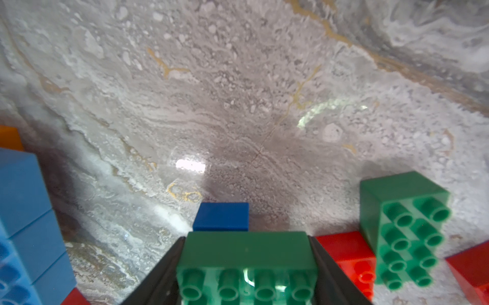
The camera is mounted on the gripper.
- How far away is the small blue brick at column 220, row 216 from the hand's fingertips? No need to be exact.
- ~0.02 m.
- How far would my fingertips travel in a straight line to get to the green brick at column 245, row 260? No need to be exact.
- ~0.02 m.
